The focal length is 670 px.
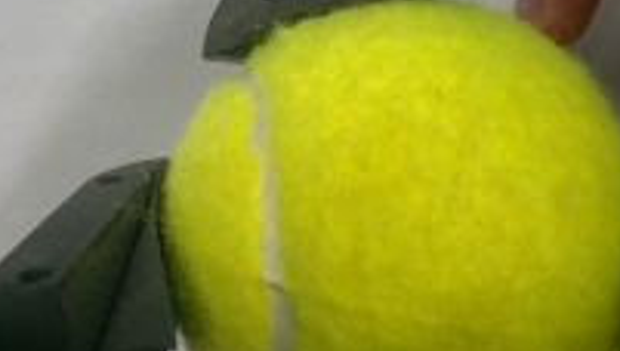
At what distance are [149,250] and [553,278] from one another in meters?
0.05

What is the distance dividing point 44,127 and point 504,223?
124 mm

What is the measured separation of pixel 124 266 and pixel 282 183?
0.087 feet

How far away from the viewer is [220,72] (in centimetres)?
17.0

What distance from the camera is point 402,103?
0.08 m

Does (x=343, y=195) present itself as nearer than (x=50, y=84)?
Yes

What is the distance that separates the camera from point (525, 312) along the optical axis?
74mm

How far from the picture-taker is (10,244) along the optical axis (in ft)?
0.54

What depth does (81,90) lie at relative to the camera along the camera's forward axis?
165mm

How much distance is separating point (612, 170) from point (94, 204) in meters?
0.07

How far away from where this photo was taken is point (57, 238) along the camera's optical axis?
84mm

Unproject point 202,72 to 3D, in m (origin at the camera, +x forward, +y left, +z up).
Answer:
(0.169, 0.026, 0.025)

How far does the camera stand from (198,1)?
0.17 meters

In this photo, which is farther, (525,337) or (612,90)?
(612,90)

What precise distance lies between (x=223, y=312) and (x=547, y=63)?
5.2 centimetres

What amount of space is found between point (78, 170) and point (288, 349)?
103mm

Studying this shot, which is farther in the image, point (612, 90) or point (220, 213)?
point (612, 90)

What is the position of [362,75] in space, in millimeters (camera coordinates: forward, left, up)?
(81, -6, 12)

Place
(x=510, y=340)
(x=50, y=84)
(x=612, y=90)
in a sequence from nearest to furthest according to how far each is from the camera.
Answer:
(x=510, y=340) < (x=50, y=84) < (x=612, y=90)

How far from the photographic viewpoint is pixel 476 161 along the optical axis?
0.08m

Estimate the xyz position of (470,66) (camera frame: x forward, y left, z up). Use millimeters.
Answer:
(81, -20, 13)

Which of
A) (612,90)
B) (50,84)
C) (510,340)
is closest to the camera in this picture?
(510,340)

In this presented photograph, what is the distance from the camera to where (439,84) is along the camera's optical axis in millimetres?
80
